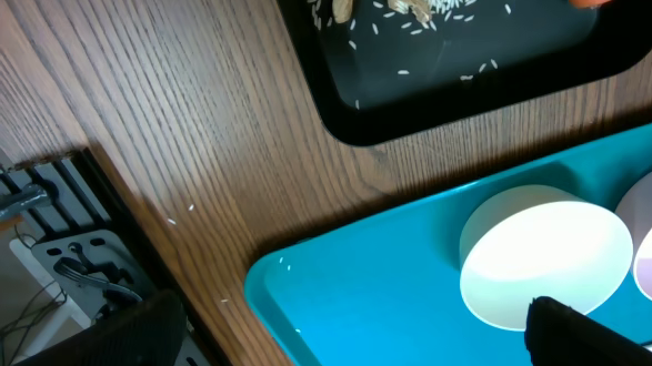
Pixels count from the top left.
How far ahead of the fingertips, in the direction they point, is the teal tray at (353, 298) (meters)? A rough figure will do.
0.18 meters
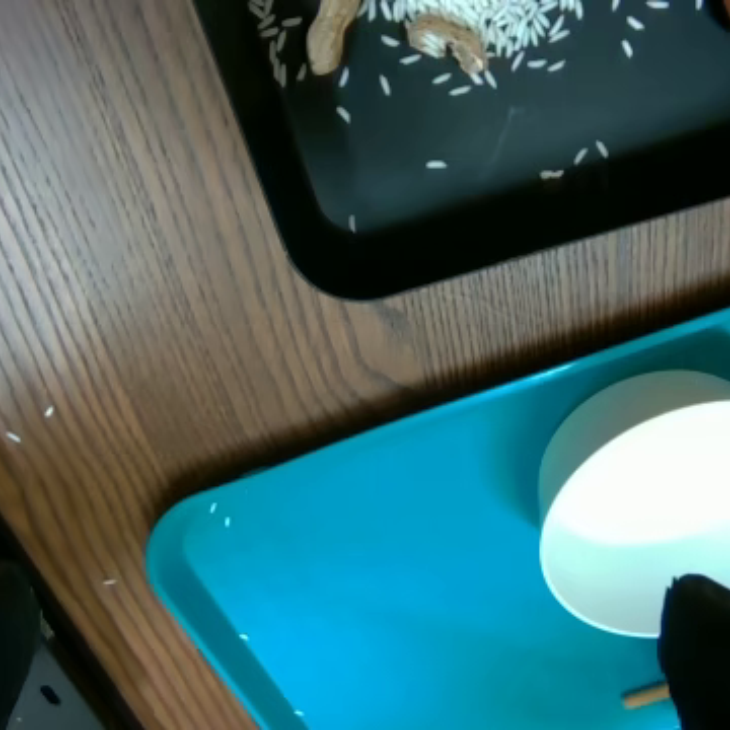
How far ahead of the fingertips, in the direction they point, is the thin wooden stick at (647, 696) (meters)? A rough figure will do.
0.18 meters
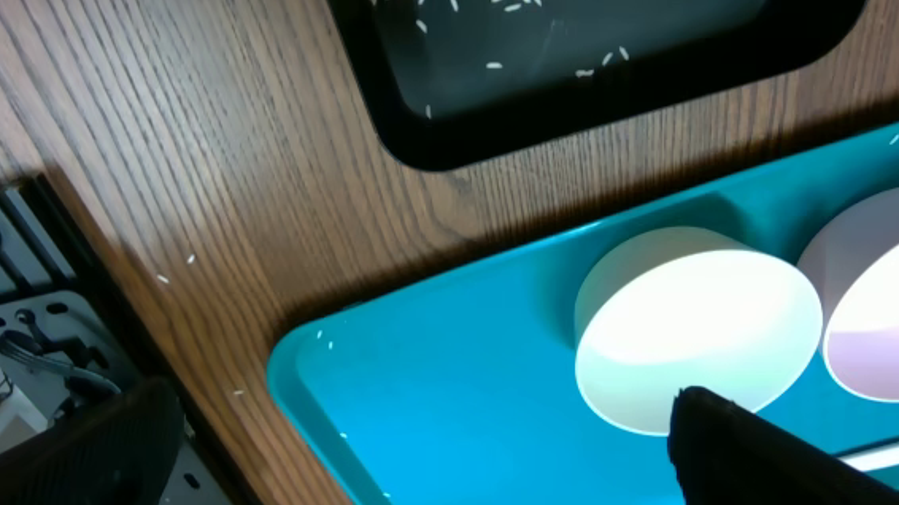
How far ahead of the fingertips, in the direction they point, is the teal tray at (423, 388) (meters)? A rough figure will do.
0.18 meters
